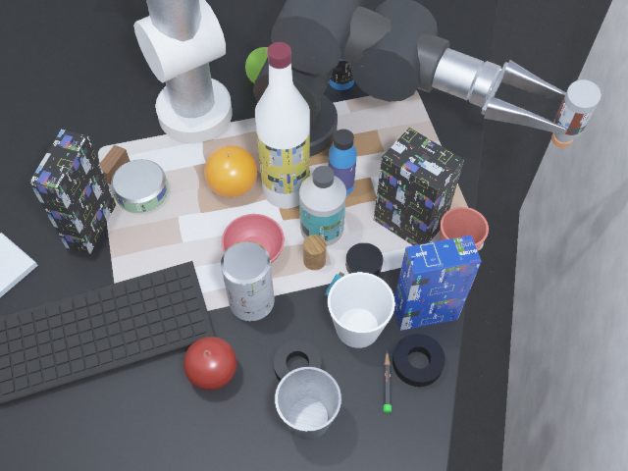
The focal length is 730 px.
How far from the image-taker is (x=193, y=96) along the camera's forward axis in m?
1.16

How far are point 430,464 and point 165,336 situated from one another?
15.72 inches

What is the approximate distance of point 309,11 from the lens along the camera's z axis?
958 millimetres

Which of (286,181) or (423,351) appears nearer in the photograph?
(423,351)

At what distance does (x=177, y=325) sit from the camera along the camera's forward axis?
103.4cm

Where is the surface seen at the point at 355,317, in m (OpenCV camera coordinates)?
(0.060, 0.118, 1.053)

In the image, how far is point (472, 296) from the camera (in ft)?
6.39

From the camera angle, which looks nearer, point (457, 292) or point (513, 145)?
point (457, 292)

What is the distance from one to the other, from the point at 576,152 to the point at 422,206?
2.133ft

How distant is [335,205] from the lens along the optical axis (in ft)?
3.40

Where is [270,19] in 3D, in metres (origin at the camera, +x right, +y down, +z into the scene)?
(-0.082, -0.408, 1.380)

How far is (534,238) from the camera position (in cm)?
181.0

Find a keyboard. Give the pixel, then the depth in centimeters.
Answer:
(100, 332), 102.5 centimeters

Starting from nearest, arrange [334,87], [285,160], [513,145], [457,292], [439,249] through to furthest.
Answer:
1. [439,249]
2. [457,292]
3. [285,160]
4. [334,87]
5. [513,145]

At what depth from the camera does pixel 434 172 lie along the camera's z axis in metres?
0.99

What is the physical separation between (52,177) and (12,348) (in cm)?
24.8

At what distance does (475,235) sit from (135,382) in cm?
52.4

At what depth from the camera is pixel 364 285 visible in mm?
1017

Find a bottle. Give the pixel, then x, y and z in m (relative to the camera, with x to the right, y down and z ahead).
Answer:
[323,205], at (0.013, -0.042, 1.032)
